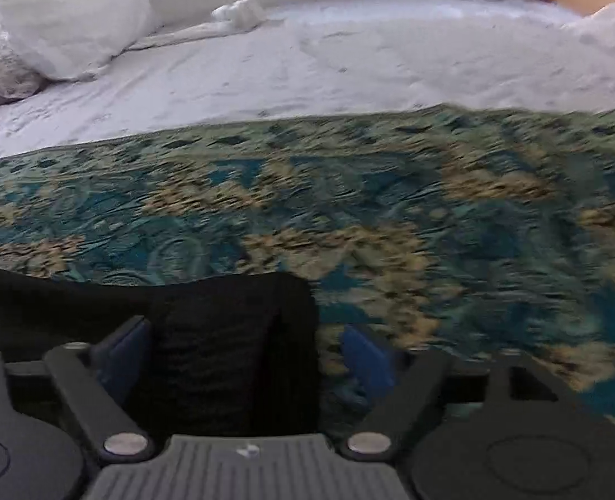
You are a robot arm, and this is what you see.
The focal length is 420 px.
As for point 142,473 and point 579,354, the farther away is point 579,354.
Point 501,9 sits 36.2 inches from the camera.
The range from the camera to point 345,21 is 33.9 inches.
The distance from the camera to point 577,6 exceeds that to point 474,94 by 19.7 inches.
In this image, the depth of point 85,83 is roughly 29.6 inches.
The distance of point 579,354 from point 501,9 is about 43.6 inches.
